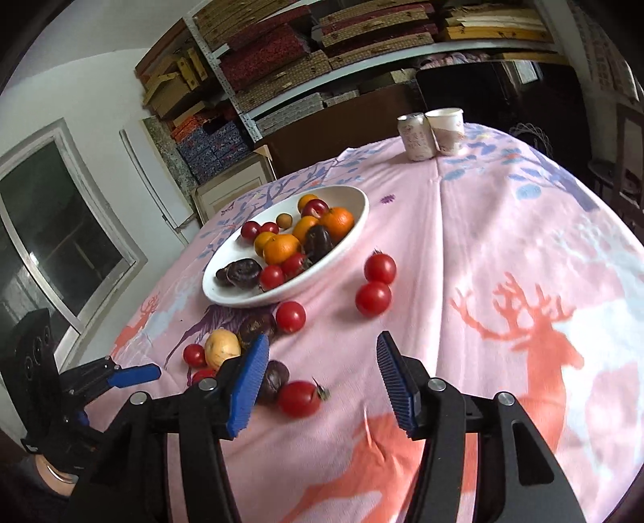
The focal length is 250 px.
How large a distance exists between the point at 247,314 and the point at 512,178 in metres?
0.39

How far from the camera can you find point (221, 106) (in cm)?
143.4

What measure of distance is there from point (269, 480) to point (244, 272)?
23.3cm

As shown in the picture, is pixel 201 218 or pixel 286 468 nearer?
pixel 286 468

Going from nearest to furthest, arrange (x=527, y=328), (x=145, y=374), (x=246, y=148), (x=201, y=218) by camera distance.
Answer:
(x=527, y=328) < (x=145, y=374) < (x=246, y=148) < (x=201, y=218)

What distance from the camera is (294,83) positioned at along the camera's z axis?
97.1 cm

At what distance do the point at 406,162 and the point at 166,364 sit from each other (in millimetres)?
543

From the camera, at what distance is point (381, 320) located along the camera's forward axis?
0.655 feet

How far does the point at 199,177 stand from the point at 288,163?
29.45 inches

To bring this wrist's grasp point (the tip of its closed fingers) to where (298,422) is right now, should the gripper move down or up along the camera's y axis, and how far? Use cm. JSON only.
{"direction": "down", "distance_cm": 7.1}

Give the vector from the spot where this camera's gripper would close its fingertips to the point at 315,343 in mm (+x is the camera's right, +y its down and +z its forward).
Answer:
(-9, 24, 83)

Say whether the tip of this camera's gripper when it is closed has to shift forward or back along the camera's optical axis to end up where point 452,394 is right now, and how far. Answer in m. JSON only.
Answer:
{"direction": "back", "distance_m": 0.061}

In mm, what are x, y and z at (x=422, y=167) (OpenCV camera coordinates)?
(176, -191, 390)

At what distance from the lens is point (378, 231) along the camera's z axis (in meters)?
0.30

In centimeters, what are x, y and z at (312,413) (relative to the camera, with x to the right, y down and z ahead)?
(-0.8, 9.7, 15.4)

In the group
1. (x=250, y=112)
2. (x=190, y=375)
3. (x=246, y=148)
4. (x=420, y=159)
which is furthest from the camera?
(x=246, y=148)

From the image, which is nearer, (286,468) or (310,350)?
(286,468)

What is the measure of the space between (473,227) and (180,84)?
179.1 centimetres

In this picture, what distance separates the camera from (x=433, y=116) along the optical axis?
0.35 meters

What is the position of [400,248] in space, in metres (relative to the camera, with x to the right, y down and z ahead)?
(0.081, -0.028, 0.257)

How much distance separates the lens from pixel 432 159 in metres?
0.41

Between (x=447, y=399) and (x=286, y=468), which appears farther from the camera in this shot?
(x=286, y=468)

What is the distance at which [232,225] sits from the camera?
0.59 meters

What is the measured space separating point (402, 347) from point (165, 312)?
42.3 centimetres

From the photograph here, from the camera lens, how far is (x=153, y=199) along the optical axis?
1265 mm

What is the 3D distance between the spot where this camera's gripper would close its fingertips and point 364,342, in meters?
0.07

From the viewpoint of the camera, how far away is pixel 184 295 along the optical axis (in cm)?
40.7
